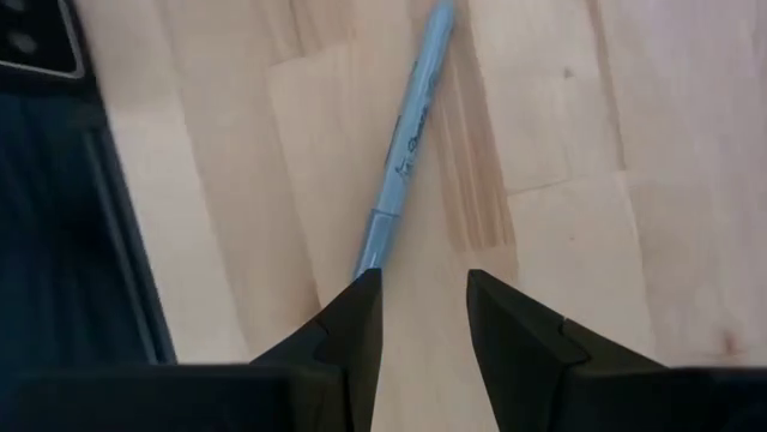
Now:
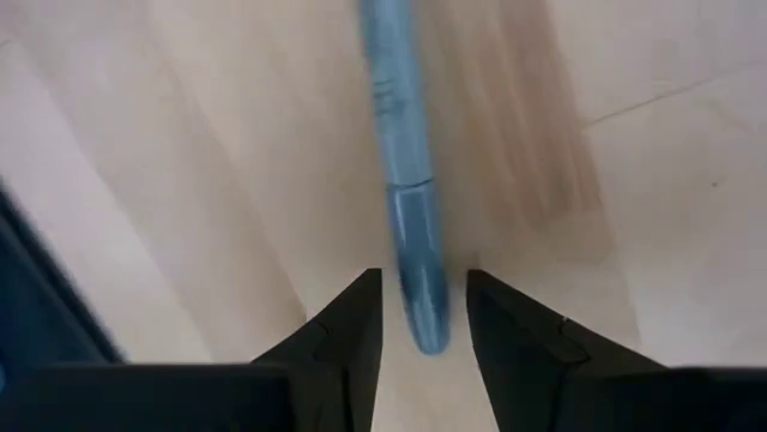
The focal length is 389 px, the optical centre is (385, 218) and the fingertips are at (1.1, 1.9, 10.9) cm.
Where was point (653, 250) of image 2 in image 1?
[541, 276]
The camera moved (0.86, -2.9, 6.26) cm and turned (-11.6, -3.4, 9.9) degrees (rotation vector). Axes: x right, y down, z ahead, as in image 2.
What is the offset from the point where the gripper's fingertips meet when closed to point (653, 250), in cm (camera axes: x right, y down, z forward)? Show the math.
In image 1: (541, 276)
Lens distortion: small
Corrected for the turn = (541, 276) rotated by (11.6, 3.4, -9.9) degrees = (569, 167)
Shift in x = 569 - 653 = -84 px
Pixels from centre = 569 - 385 = 184 px
Depth = (focal length * move right - pixels from centre * move ahead) / shift = (389 * 0.86 - 184 * 6.26) / (-84) = (334.54 - 1151.84) / (-84) = -817.3 / (-84) = 9.7 cm
Right of the camera = (x - centre x) * depth / focal length = (653 - 385) * 9.7 / 389 = 6.7 cm
Down from the camera = (y - centre y) * depth / focal length = (250 - 218) * 9.7 / 389 = 0.8 cm
From the fingertips = (right, down, depth) - fingertips = (6.7, 0.8, 9.7) - (1.1, 1.9, 10.9) = (5.6, -1.1, -1.2) cm
Would closing now pinch that exact spot? no
